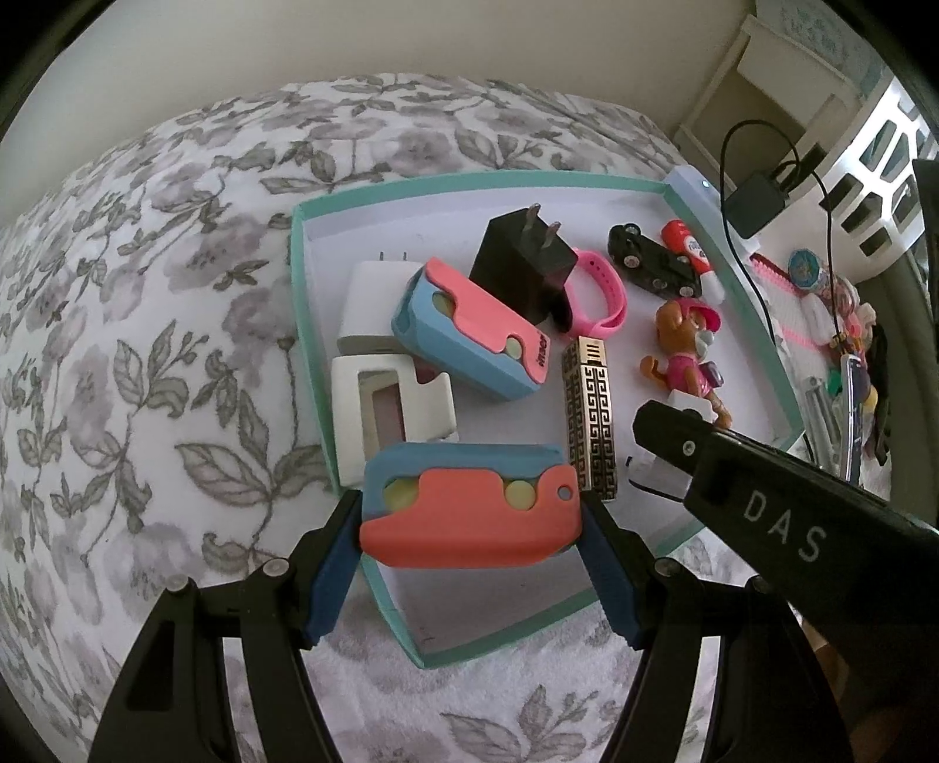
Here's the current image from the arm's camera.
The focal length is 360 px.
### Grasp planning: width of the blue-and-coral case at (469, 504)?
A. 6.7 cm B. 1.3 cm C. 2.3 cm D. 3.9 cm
D

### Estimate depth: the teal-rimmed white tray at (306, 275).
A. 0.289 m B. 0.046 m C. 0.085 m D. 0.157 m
D

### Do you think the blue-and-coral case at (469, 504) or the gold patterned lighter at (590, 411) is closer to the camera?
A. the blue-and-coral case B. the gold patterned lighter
A

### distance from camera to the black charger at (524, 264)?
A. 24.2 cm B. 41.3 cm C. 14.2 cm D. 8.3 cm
C

